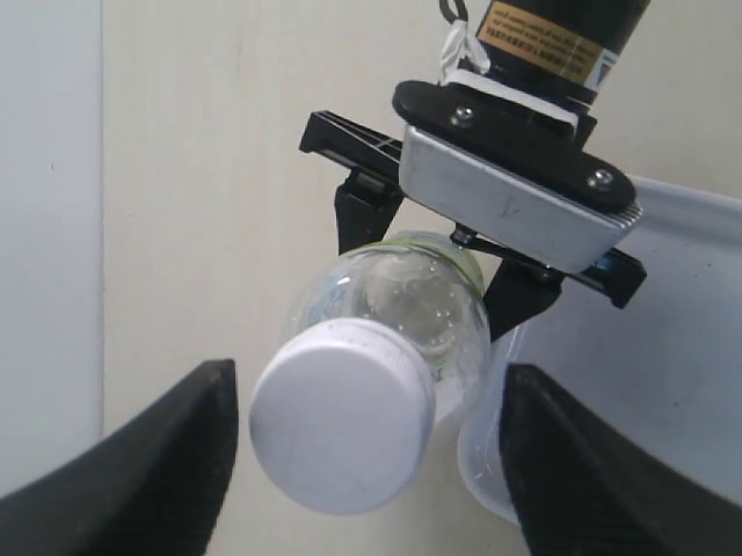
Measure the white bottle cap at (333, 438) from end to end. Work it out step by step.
Physical span ≈ 3.7 cm
Opposite edges: (310, 507), (372, 323)
Apparent span = √((372 − 310)² + (507 − 323)²) = 194 px
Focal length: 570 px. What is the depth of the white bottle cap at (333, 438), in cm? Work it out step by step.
Depth = focal length × physical span ÷ apparent span = 570 × 3.7 ÷ 194 = 10.9 cm
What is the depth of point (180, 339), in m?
0.43
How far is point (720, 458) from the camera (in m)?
0.28
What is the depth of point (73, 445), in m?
0.44
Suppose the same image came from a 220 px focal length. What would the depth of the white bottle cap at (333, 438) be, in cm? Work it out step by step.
Depth = focal length × physical span ÷ apparent span = 220 × 3.7 ÷ 194 = 4.2 cm
